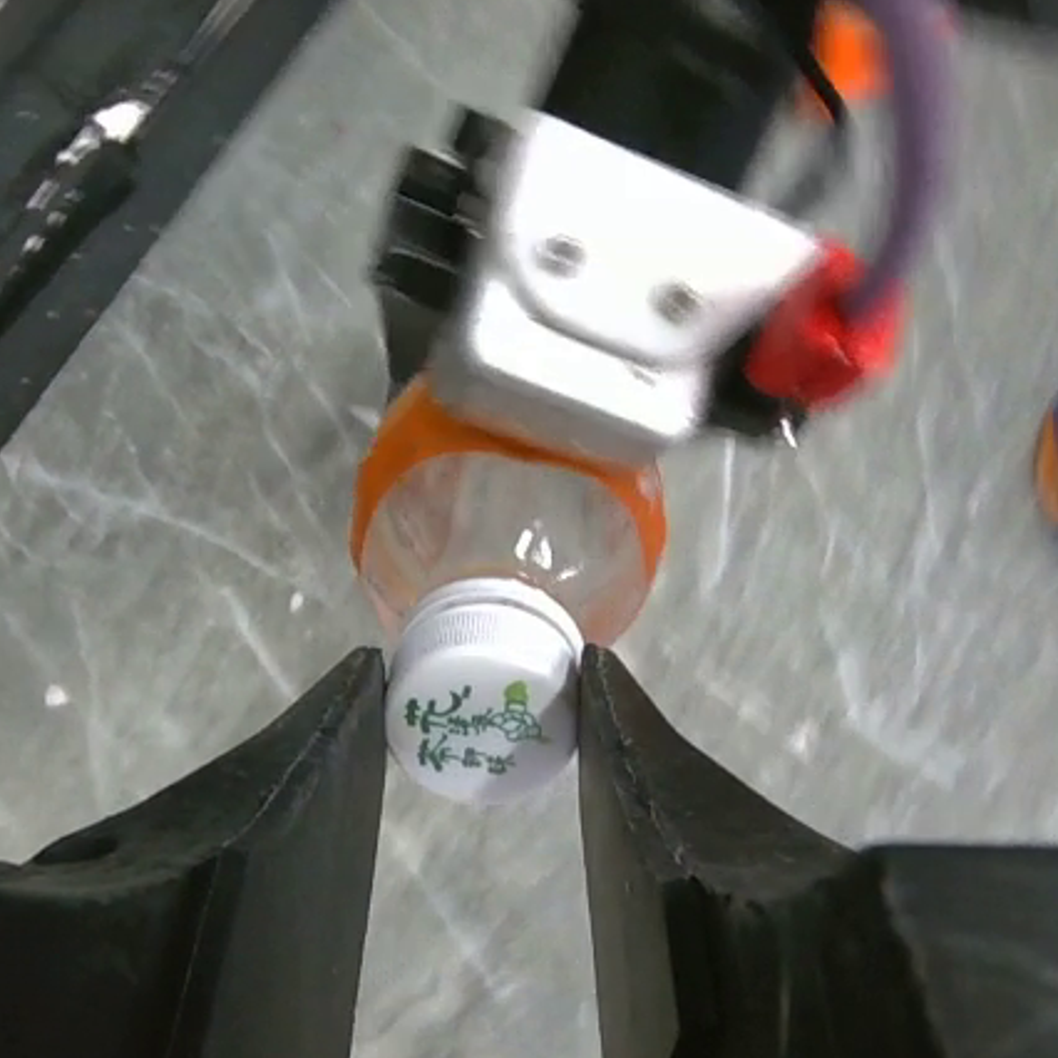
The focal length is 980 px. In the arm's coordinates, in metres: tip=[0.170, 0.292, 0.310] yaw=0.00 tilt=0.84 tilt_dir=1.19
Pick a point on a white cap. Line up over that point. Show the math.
White cap: pixel (483, 686)
Spot straight below the gripper: (480, 671)
Error right in the picture ≈ -0.003 m
Error up in the picture ≈ 0.000 m
Picture right, in the arm's axes = (cos(yaw), sin(yaw)) = (cos(0.00), sin(0.00)) = (1.000, 0.000)
Picture up, in the arm's axes = (-sin(yaw), cos(yaw)) = (0.000, 1.000)
Move = error right * picture right + error up * picture up = -0.003 * (1.000, 0.000) + 0.000 * (0.000, 1.000) = (-0.003, 0.000) m
Goal = tip + move = (0.170, 0.292) + (-0.003, 0.000) = (0.167, 0.292) m
Length of the move = sqrt((-0.003)^2 + 0.000^2) = 0.003 m
Lined up before moving (within 0.02 m)? 0.003 < 0.02, so yes
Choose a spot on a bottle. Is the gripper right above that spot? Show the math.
Bottle: pixel (505, 555)
Spot straight below the gripper: (480, 671)
Error right in the picture ≈ 0.010 m
Error up in the picture ≈ 0.015 m
Picture right, in the arm's axes = (cos(yaw), sin(yaw)) = (cos(0.00), sin(0.00)) = (1.000, 0.000)
Picture up, in the arm's axes = (-sin(yaw), cos(yaw)) = (0.000, 1.000)
Move = error right * picture right + error up * picture up = 0.010 * (1.000, 0.000) + 0.015 * (0.000, 1.000) = (0.010, 0.015) m
Goal = tip + move = (0.170, 0.292) + (0.010, 0.015) = (0.180, 0.307) m
Length of the move = sqrt(0.010^2 + 0.015^2) = 0.018 m
Lined up (within 0.02 m)? 0.018 < 0.02, so yes
